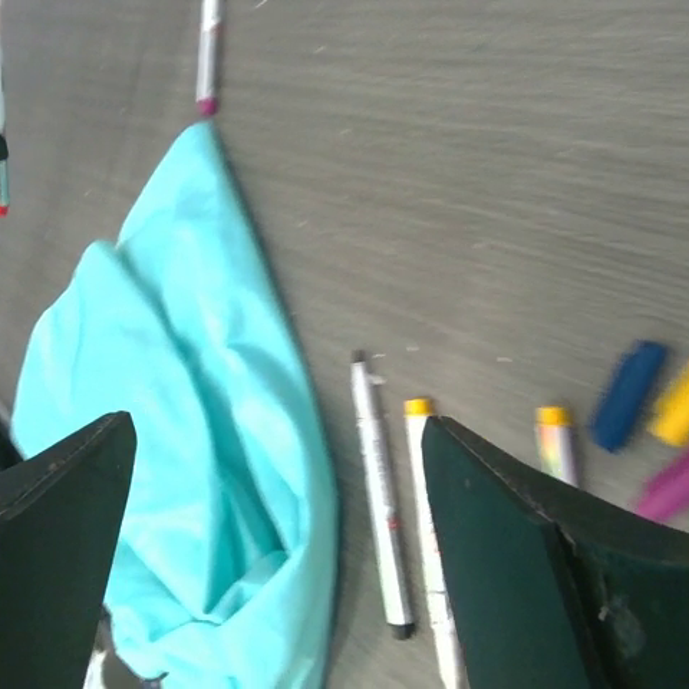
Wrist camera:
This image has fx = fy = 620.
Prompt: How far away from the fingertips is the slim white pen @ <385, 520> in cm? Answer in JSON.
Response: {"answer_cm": 15.9}

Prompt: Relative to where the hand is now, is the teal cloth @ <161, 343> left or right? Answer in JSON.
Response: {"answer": "left"}

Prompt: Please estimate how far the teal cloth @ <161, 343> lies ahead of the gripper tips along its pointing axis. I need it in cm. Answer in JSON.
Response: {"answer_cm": 17.0}

